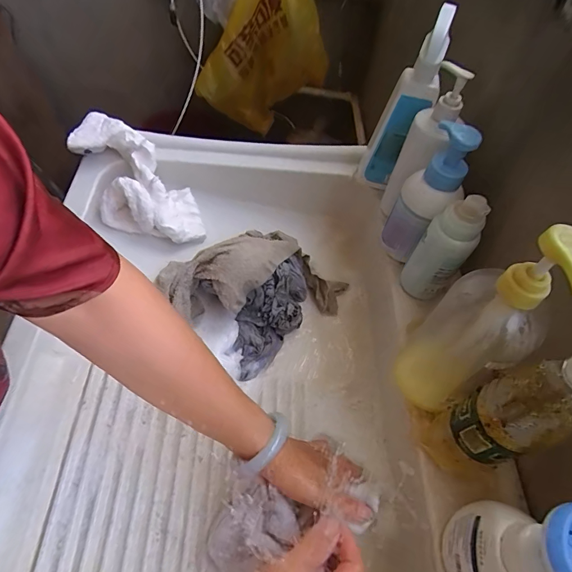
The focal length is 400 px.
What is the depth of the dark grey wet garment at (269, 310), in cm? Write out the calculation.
Opposite edges: (295, 255), (241, 381)
Real span ≈ 20.5 cm
Span in the image = √((295 − 241)² + (381 − 255)²) = 137 px
Depth = focal length × real span ÷ span in the image = 400 × 20.5 ÷ 137 = 59.9 cm
